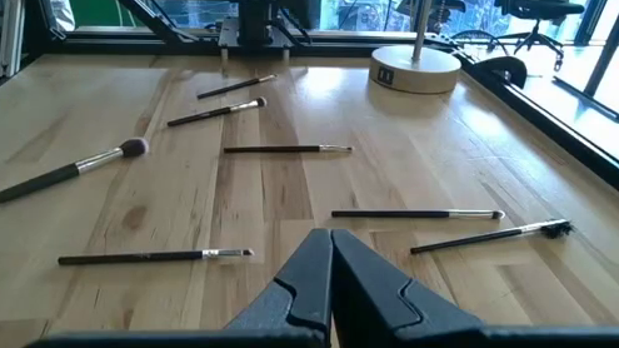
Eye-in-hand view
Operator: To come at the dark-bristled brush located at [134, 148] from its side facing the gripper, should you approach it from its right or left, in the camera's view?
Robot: right
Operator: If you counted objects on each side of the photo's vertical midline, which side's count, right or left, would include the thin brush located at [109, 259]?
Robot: left
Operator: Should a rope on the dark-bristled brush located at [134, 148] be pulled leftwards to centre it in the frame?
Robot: no
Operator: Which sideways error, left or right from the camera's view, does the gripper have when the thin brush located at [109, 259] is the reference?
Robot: right
